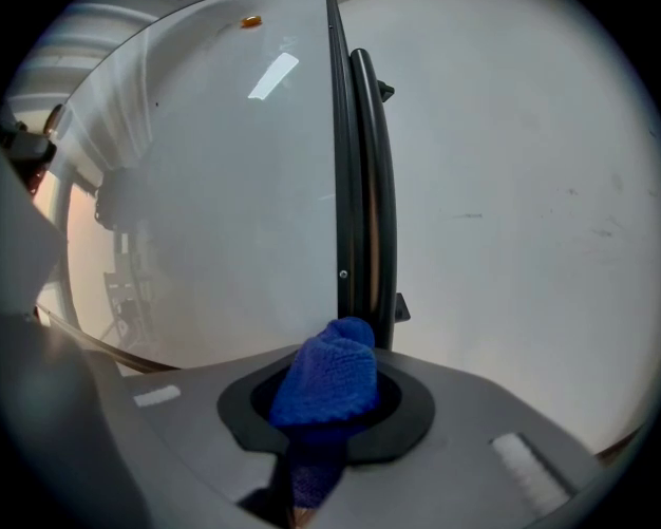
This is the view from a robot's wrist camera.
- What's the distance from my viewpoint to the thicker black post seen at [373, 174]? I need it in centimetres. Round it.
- 11 centimetres.
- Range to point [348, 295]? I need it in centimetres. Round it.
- 12 centimetres.
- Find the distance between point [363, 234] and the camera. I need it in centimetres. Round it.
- 11 centimetres.
